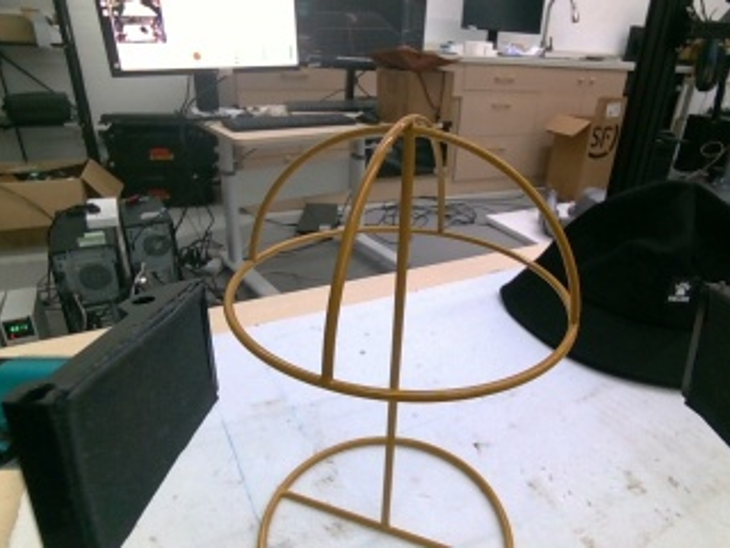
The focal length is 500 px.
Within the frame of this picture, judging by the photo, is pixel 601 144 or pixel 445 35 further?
pixel 445 35

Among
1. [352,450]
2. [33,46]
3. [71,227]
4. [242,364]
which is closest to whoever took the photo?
[352,450]

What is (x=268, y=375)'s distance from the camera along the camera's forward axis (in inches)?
18.32

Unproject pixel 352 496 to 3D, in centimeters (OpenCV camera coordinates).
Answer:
(-0.8, 15.4, 34.3)

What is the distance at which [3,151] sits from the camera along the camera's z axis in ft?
9.337

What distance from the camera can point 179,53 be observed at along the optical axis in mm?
1613

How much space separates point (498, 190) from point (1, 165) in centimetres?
277.7

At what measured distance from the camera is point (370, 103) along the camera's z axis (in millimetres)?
1929

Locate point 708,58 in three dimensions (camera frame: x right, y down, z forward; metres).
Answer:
(2.264, -1.424, 3.091)

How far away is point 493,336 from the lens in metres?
0.528

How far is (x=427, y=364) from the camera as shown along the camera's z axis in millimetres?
482

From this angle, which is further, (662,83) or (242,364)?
(662,83)

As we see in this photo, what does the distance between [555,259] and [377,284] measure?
23.0 centimetres

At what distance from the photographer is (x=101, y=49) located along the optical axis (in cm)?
283.3

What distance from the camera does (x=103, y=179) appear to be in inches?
102.17

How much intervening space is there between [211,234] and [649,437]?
241.8cm

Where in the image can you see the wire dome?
(404, 256)

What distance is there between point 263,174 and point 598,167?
205.3 cm
